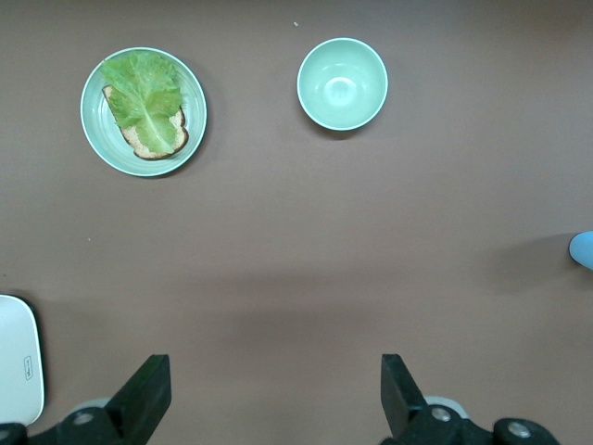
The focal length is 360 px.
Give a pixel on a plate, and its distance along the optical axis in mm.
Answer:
(195, 104), 579 mm

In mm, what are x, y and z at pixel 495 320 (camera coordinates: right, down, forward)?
(343, 164, 624)

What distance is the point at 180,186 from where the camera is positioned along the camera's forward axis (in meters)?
0.602

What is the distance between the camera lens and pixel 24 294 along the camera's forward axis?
62.2 cm

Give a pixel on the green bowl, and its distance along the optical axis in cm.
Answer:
(342,83), 57.5 cm

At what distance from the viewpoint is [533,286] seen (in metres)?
0.618

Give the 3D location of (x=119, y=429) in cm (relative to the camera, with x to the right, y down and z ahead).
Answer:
(-5.6, 6.3, 11.0)

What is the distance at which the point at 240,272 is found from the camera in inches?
24.26

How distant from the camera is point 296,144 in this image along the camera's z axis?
595 mm

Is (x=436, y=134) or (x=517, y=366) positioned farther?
(x=517, y=366)

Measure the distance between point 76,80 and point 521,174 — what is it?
0.756 meters

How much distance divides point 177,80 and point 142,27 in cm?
11.0

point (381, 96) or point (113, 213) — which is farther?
point (113, 213)

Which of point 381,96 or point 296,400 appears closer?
point 381,96

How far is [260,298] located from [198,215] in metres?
0.178

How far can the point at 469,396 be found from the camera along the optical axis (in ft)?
2.093

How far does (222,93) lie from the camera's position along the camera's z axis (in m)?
0.588

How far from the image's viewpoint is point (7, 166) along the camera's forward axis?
599 millimetres

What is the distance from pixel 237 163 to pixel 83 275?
332 millimetres
